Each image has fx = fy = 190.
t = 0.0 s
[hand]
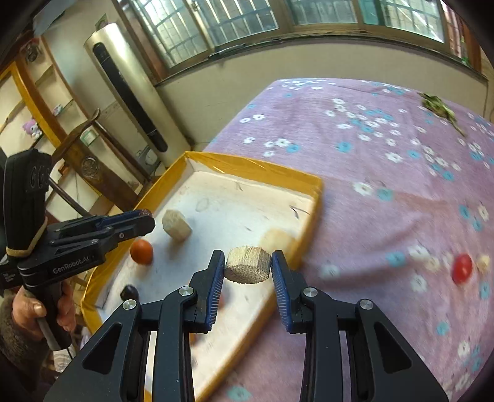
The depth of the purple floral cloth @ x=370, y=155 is 23.1 cm.
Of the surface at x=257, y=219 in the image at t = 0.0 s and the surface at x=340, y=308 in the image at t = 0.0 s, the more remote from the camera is the surface at x=257, y=219 in the image at t = 0.0 s.
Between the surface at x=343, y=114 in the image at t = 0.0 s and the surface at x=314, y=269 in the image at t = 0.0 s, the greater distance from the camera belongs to the surface at x=343, y=114 in the image at t = 0.0 s.
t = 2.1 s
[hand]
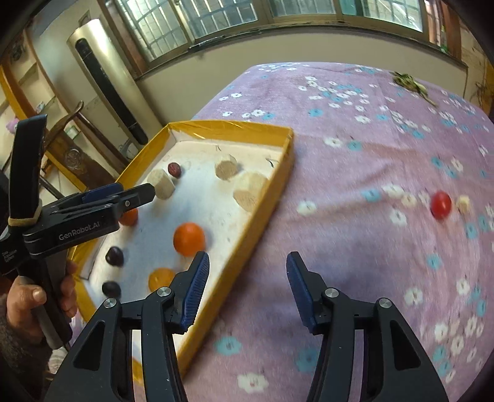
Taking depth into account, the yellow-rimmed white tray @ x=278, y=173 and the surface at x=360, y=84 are 36.6 cm apart.
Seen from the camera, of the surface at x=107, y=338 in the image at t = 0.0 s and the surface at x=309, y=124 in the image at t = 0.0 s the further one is the surface at x=309, y=124 in the image at t = 0.0 s.
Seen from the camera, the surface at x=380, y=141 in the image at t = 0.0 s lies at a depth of 23.9 cm.
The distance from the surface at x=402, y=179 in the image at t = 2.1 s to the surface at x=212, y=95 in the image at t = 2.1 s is 156.7 cm.
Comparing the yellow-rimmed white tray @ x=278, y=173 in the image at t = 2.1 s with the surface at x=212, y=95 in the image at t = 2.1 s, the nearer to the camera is the yellow-rimmed white tray @ x=278, y=173 in the image at t = 2.1 s.
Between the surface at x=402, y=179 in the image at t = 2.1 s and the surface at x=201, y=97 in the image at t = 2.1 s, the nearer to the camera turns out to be the surface at x=402, y=179 in the image at t = 2.1 s.
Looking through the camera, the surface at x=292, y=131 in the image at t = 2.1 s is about 20.4 cm away.
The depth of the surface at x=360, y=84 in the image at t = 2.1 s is 31.3 cm.
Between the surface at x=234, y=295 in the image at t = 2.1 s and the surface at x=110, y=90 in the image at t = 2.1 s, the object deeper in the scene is the surface at x=110, y=90 in the image at t = 2.1 s.
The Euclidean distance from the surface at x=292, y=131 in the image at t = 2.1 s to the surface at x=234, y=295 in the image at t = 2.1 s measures 18.5 cm.
